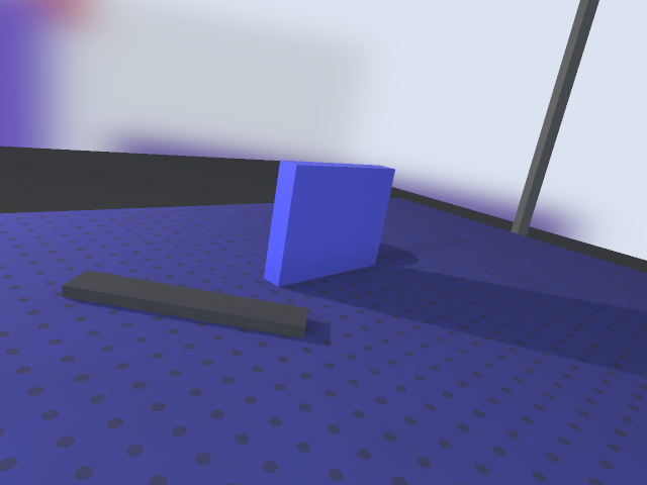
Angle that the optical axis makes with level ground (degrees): 16
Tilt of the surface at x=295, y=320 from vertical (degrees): 88
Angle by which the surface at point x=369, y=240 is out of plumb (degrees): 0
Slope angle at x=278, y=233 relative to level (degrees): 90
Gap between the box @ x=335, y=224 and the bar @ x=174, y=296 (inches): 2.2
